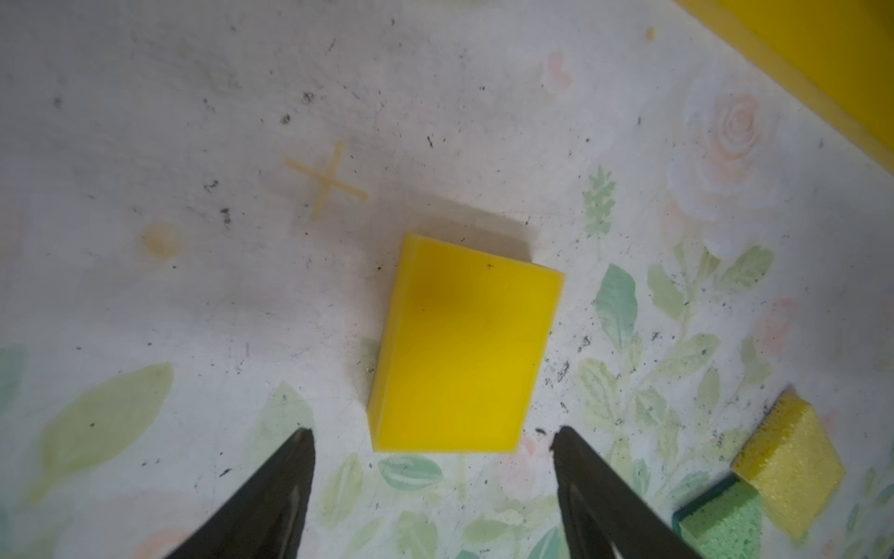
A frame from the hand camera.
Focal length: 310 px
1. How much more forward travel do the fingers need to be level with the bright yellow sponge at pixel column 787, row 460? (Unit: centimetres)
9.5cm from the fingertips.
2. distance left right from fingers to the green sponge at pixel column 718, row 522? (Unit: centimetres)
About 21.0cm to the right.
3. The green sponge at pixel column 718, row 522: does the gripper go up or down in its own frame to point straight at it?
You'd move down.
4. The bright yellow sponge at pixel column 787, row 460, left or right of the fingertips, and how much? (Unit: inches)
Should be 11.1in to the right.
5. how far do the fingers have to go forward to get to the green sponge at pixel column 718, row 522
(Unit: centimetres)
Looks like 6.5cm.
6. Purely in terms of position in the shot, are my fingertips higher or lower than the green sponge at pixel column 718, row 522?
In the shot, the fingertips appear higher than the green sponge at pixel column 718, row 522.
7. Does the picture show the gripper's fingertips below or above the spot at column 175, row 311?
The gripper's fingertips appear below the spot at column 175, row 311 in the picture.
